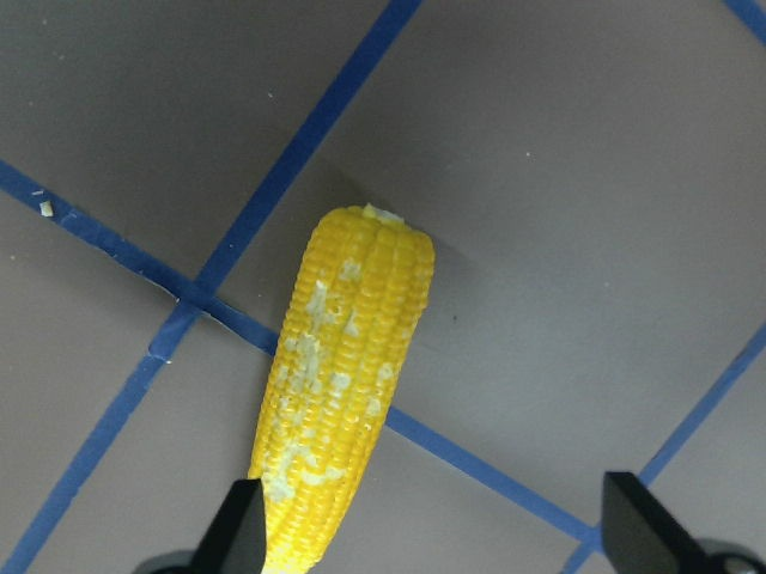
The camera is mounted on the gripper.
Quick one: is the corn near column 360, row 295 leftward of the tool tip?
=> yes
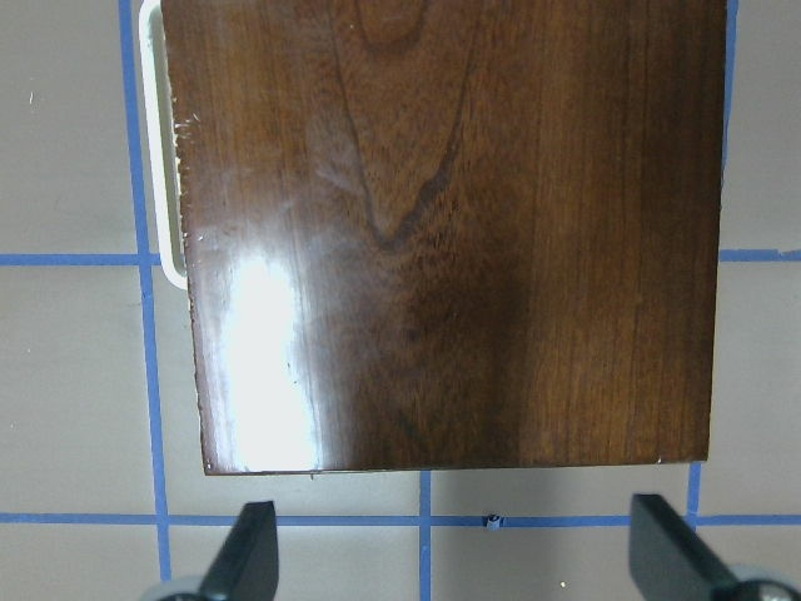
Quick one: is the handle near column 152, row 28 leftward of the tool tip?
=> yes
